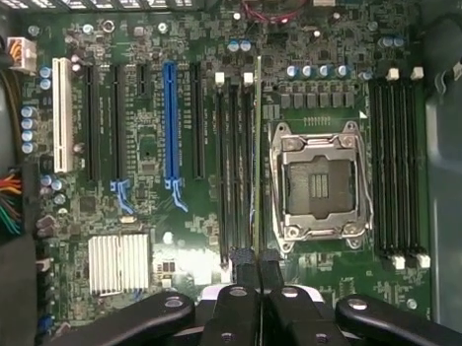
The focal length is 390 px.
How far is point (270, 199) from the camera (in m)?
0.309
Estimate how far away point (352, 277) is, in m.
0.313
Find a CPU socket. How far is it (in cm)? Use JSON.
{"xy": [321, 198], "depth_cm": 31.0}
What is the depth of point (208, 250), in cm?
30.7
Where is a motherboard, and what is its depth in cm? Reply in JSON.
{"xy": [192, 137], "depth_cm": 30.7}
